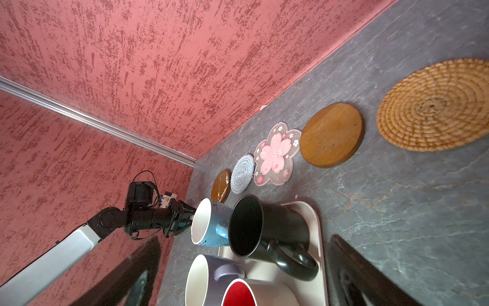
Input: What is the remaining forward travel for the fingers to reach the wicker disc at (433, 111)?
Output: Approx. 13.3 centimetres.
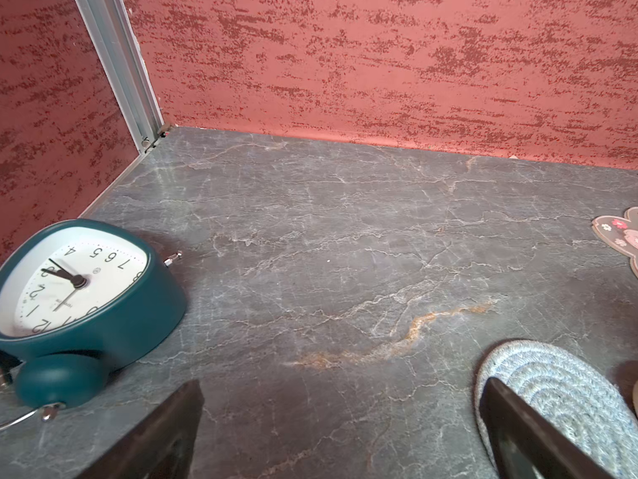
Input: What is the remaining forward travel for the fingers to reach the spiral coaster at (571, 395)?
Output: Approx. 5.9 centimetres.
